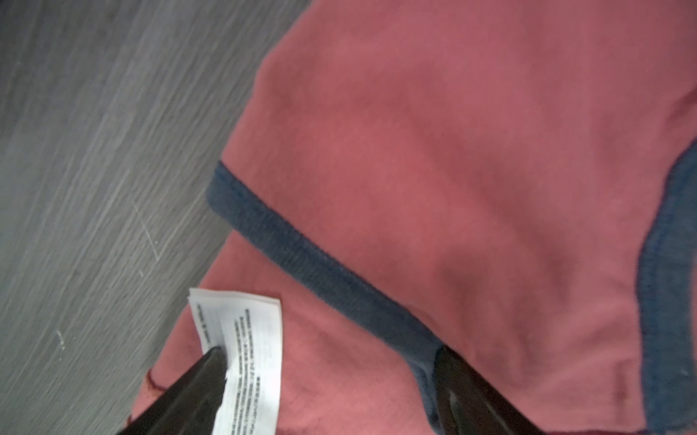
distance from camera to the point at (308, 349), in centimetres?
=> 10.3cm
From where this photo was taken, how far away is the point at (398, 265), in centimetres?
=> 9.3cm
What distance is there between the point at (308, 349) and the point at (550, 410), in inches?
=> 4.1in
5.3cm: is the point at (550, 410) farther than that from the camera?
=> Yes
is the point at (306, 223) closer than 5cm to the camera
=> No
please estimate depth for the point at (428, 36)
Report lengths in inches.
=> 2.9in
